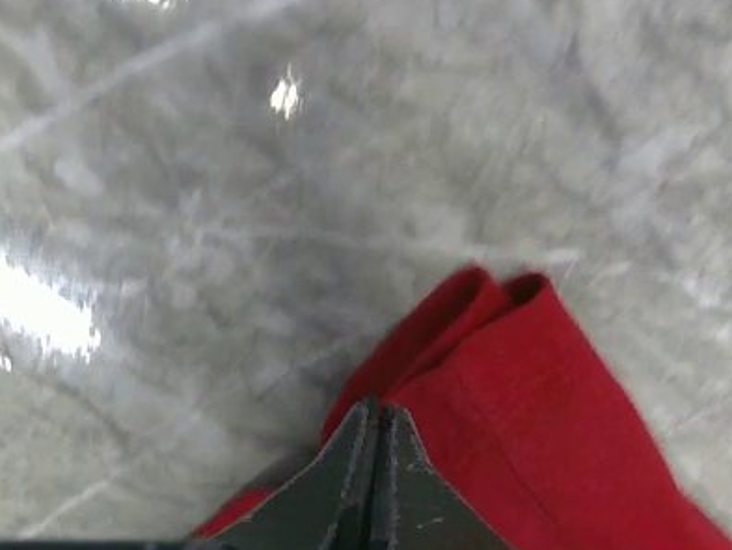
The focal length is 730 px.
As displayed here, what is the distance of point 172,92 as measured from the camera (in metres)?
0.157

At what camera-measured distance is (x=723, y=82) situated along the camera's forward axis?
0.180 meters

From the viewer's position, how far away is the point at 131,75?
0.154m

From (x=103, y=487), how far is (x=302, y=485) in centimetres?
9.9

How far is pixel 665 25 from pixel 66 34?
133mm

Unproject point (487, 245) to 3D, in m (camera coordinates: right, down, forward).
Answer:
(0.030, -0.007, 0.180)

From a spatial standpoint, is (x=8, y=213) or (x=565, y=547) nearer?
(x=8, y=213)

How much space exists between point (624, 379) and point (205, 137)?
0.419 feet

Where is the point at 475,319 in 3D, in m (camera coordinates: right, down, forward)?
(0.028, 0.011, 0.180)

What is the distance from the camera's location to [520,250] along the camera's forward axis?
0.182 meters

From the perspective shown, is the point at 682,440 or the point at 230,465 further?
the point at 682,440

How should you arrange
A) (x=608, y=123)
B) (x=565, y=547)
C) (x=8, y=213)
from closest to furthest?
1. (x=8, y=213)
2. (x=608, y=123)
3. (x=565, y=547)

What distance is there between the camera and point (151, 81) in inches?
6.12

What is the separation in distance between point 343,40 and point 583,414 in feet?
0.371

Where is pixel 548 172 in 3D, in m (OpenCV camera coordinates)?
(0.045, -0.025, 0.178)

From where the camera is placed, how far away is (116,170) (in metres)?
0.159

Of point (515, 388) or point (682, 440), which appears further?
point (682, 440)

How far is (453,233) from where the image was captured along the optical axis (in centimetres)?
17.7

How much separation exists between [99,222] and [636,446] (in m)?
0.151

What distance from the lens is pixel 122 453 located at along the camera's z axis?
17.6 centimetres

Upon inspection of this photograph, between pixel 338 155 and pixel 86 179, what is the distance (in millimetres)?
53

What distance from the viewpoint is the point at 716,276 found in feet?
0.642

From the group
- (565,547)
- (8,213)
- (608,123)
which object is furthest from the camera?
(565,547)
